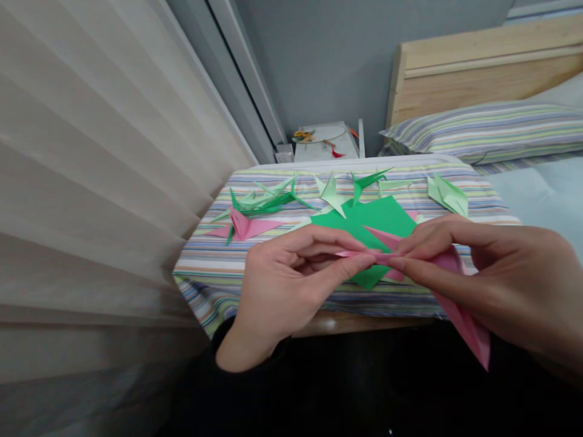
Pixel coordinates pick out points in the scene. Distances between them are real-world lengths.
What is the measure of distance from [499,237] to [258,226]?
0.957 feet

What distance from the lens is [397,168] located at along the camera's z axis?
0.37 m

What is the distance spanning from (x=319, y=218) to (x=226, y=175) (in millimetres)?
307

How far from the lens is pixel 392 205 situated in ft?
0.94

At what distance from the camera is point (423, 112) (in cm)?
77.1

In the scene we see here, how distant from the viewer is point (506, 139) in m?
0.50

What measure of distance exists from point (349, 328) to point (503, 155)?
32.56 inches

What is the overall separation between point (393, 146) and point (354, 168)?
2.211ft

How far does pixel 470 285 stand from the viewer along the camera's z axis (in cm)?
9.2

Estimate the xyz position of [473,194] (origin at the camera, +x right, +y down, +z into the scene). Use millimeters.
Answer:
(292, -53, 265)

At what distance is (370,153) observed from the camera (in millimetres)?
1162

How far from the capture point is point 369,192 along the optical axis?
334mm

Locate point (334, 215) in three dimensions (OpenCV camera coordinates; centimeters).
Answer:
(7.1, -0.7, 30.7)

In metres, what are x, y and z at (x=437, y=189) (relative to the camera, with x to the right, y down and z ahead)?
(0.238, -0.063, 0.280)

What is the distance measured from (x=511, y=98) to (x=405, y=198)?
1.08m

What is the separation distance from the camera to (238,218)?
1.037 feet

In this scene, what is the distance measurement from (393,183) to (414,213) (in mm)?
80

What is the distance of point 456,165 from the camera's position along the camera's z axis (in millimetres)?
326
